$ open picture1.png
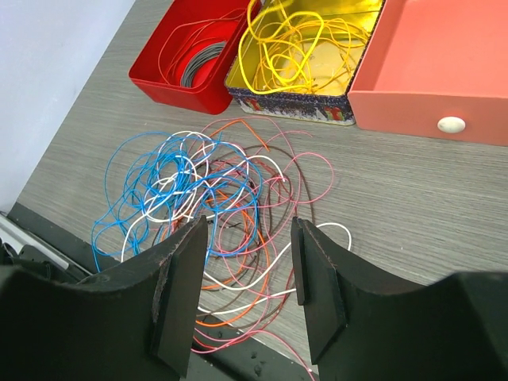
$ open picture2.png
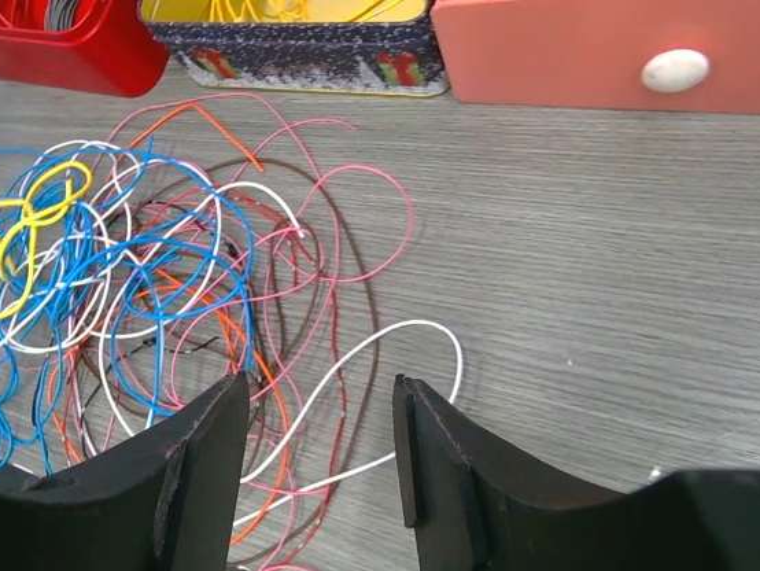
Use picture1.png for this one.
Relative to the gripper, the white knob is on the right.
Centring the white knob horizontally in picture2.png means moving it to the left.
